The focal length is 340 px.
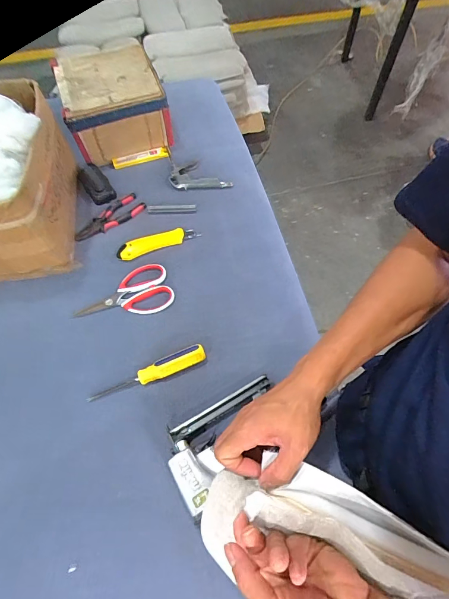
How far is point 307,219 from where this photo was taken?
1.65 metres

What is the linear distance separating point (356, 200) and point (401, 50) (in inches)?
30.03

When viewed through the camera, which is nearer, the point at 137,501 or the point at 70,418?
the point at 137,501

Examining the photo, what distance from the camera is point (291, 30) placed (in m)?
2.26

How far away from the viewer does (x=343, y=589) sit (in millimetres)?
270

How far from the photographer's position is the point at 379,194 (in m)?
1.66

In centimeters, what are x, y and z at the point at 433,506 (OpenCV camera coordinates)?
(17.3, 17.2, 27.8)

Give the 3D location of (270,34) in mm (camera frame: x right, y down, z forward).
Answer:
(307, -1771, 2239)

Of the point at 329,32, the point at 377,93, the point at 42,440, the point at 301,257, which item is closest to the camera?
the point at 42,440

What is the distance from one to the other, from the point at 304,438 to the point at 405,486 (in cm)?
10.9

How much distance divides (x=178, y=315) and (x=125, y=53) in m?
0.61

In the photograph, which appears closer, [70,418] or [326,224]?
[70,418]

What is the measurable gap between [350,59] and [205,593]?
8.506 feet

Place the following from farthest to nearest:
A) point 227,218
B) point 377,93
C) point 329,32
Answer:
1. point 329,32
2. point 377,93
3. point 227,218

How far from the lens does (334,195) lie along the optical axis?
5.597 feet

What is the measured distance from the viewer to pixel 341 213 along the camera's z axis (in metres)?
1.65

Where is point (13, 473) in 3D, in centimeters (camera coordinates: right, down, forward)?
(-31.7, 26.1, 50.4)

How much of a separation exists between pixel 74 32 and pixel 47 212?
67.99 inches

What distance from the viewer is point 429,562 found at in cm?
30.4

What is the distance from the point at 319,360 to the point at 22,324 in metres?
0.54

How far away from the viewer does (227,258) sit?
68.2 cm

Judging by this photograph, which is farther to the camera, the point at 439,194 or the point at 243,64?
the point at 243,64

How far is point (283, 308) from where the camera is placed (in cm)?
62.3
